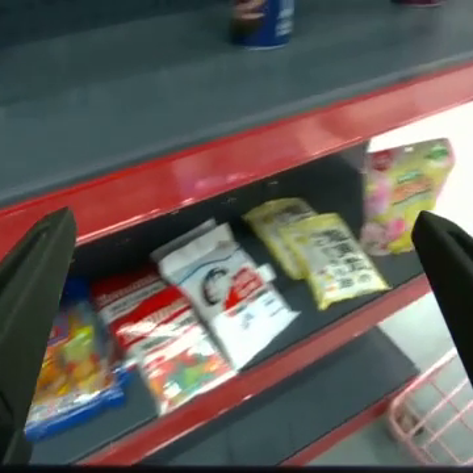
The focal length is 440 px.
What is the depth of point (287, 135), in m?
0.355
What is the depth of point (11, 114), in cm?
37.6
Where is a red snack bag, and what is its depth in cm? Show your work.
Location: (160, 335)
Edges: (142, 302), (198, 393)
Size in the image = √((198 − 142)² + (393 − 302)²) = 107 px
Real size ≈ 16.0 cm
Distance from the camera = focal length × real size / size in the image = 440 × 16.0 / 107 = 65.8 cm
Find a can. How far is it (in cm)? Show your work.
Location: (258, 21)
Edges: (231, 24), (292, 24)
Size in the image = 292 − 231 = 61 px
Real size ≈ 6.4 cm
Distance from the camera = focal length × real size / size in the image = 440 × 6.4 / 61 = 46.2 cm
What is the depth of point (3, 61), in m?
0.460
